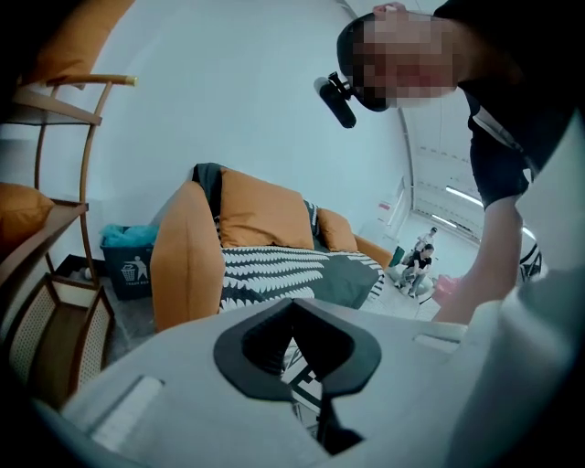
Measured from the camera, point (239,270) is 0.37 m away.
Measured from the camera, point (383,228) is 1.88 m away.
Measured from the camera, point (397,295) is 1.73 m away.
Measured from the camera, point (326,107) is 0.84 m away.
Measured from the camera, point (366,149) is 1.35 m away.
